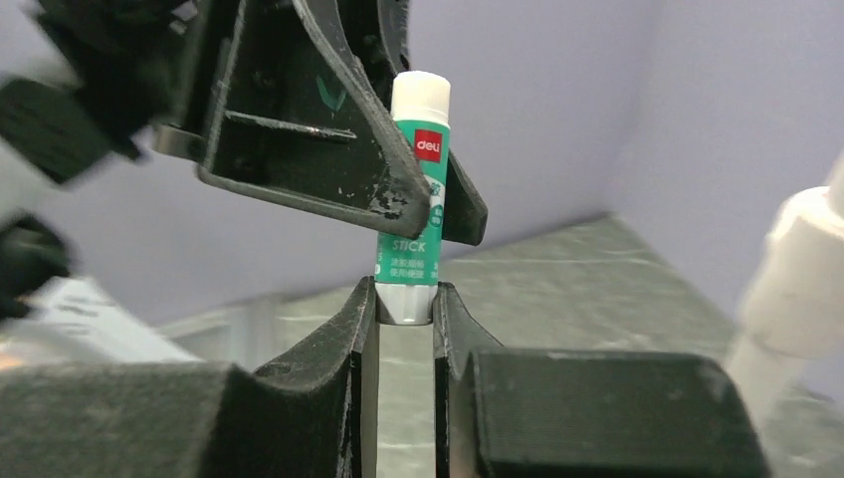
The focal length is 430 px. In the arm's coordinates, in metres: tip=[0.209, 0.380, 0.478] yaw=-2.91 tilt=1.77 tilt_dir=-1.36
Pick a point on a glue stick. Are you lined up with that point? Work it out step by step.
Glue stick: at (408, 256)
Where the gripper would land if lowered straight down: (413, 291)
Offset right in the picture ≈ 0.001 m
Offset up in the picture ≈ -0.010 m (measured in the arm's xy plane; from this camera angle, the point appears above the landing spot)
Picture right, in the arm's axes = (cos(yaw), sin(yaw)) = (cos(-2.91), sin(-2.91)) = (-0.973, -0.230)
Picture up, in the arm's axes = (-sin(yaw), cos(yaw)) = (0.230, -0.973)
Move = offset right × picture right + offset up × picture up = 0.001 × (-0.973, -0.230) + (-0.010) × (0.230, -0.973) = (-0.003, 0.010) m
Target = tip + move = (0.209, 0.380) + (-0.003, 0.010) = (0.206, 0.390) m
Length of the move = √((-0.003)² + 0.010²) = 0.010 m
Lined up (within 0.02 m)? 0.010 < 0.02, so yes
